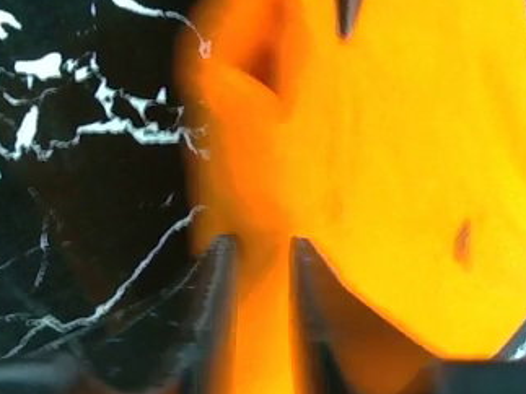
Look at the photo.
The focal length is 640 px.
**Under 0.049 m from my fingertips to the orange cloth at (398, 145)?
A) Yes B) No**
B

